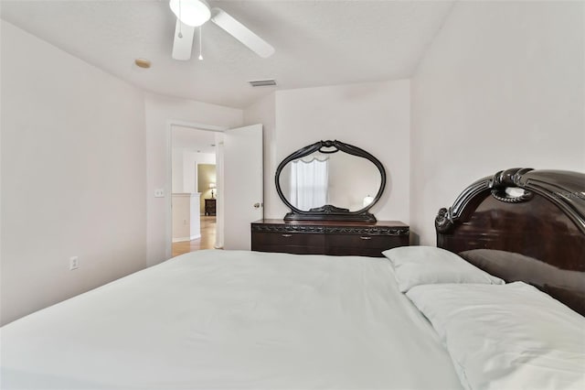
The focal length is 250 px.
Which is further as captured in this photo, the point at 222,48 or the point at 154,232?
the point at 154,232

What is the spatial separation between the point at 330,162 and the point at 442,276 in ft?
6.99

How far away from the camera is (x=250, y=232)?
312 centimetres

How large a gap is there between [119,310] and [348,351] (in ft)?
2.85

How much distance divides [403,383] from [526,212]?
822 mm

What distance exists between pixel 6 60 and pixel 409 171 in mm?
3676

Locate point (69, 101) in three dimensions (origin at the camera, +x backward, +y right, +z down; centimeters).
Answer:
(-229, -202, -85)

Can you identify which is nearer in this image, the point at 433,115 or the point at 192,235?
the point at 433,115

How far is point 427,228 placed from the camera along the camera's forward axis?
235cm

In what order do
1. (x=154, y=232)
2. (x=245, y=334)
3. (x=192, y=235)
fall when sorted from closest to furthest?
(x=245, y=334) → (x=154, y=232) → (x=192, y=235)

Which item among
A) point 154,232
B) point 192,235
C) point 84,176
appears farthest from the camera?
point 192,235

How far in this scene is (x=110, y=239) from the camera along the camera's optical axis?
8.89 feet

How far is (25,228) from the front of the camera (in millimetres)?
1985

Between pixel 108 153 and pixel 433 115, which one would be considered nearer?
pixel 433 115

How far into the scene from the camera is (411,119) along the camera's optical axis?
2854 mm

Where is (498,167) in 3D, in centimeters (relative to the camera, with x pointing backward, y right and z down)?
(-126, 103, -14)

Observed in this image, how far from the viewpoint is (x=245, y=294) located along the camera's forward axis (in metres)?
1.16

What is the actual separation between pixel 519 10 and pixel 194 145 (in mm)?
6847

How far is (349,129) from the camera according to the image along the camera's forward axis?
3062 mm

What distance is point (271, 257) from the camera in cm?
180

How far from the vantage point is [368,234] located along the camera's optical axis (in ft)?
8.43

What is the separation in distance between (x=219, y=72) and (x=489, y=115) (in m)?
2.41

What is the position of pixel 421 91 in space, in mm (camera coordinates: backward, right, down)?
(-2471, 1259, -1010)
